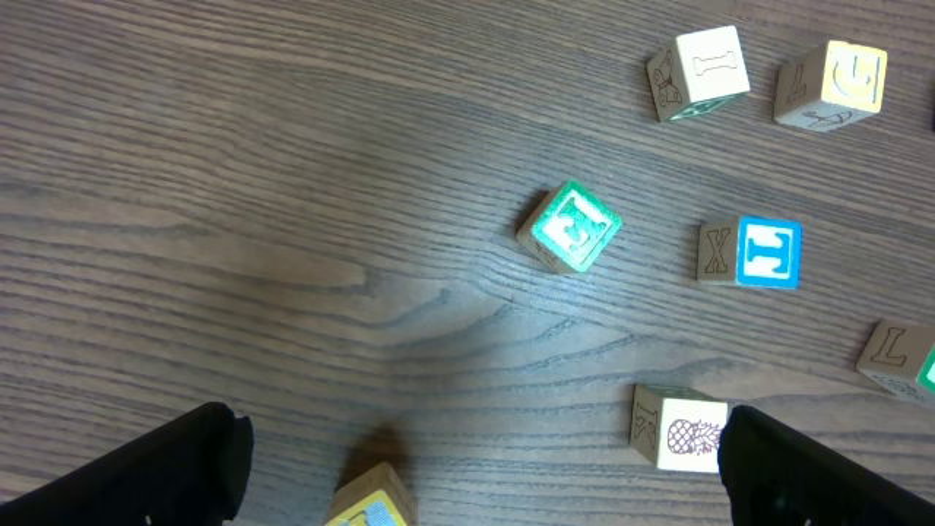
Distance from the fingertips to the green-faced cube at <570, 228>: 126 mm.
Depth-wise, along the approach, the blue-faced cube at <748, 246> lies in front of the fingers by 121 mm.
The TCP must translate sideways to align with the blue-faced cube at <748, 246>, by 124 mm right.
